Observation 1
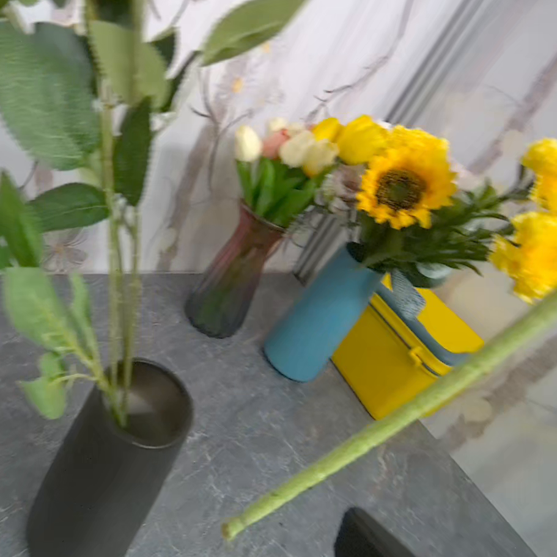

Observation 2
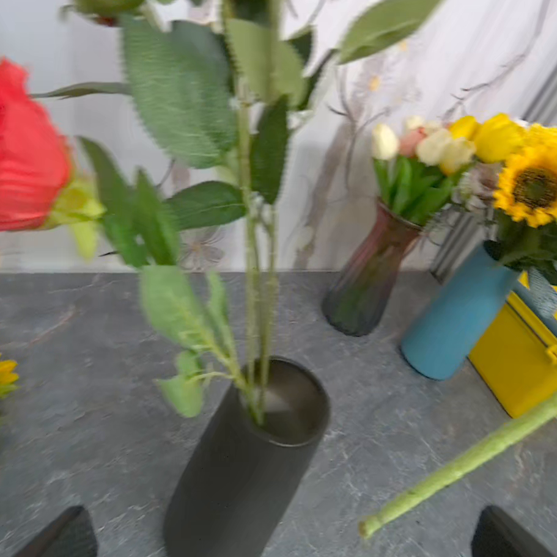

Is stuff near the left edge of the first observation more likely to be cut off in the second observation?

No.

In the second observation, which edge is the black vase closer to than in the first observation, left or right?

Right.

